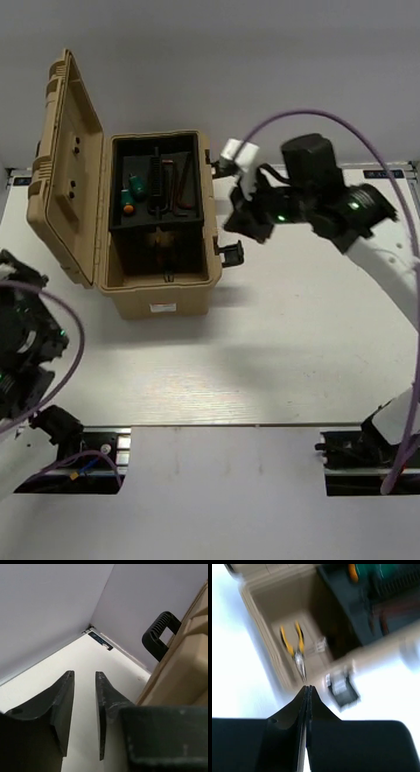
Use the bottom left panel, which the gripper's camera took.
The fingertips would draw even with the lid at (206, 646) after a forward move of 18 mm.
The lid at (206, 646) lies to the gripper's right.
